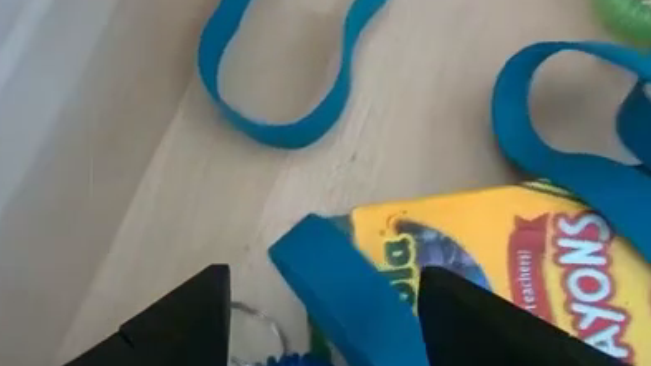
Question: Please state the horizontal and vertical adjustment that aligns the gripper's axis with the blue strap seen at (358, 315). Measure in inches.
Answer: Right 0.4 in; down 0.7 in

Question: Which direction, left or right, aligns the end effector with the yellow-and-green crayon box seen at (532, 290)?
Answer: Right

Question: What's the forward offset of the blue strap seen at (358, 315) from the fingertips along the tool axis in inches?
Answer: Approximately 0.7 in

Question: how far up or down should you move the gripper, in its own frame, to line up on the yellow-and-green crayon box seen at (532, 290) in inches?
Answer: Down 0.6 in

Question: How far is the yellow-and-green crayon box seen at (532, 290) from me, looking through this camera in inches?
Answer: Approximately 5.4 in

